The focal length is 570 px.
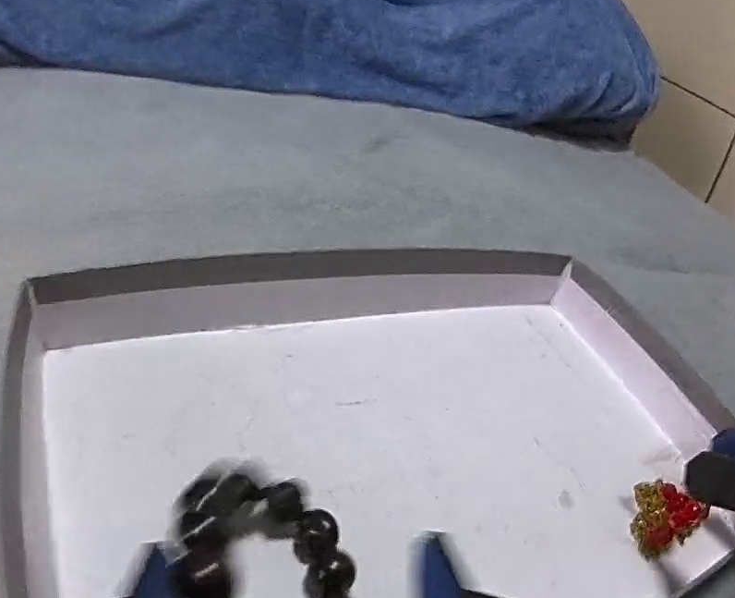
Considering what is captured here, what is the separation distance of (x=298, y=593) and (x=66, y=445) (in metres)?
0.10

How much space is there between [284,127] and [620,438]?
43.6 cm

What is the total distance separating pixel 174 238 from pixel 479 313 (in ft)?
0.58

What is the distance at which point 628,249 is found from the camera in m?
0.52

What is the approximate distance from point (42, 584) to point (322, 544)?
0.08m

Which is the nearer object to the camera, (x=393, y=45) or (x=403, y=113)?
(x=403, y=113)

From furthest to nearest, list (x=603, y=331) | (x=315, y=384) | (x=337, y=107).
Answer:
(x=337, y=107) > (x=603, y=331) > (x=315, y=384)

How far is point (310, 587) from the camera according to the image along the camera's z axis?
0.492 ft

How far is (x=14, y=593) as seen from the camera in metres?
0.10

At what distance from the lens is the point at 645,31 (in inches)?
60.11

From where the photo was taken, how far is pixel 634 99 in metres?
0.88

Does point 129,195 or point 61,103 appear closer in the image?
point 129,195

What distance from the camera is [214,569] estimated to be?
13.0cm

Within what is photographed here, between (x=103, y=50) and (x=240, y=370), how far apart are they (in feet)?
2.20

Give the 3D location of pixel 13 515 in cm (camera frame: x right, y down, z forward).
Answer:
(-9.1, 5.2, 11.7)

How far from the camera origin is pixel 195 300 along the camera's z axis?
0.767 ft

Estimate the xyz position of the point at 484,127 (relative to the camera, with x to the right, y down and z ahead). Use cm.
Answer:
(17.4, -25.7, 80.6)

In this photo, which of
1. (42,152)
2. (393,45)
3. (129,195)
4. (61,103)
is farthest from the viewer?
(393,45)

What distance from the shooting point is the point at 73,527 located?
5.87 inches

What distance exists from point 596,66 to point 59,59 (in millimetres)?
814

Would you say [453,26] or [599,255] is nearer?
[599,255]

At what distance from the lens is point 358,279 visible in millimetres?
269

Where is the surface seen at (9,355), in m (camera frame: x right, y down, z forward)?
(-0.115, 0.014, 0.157)
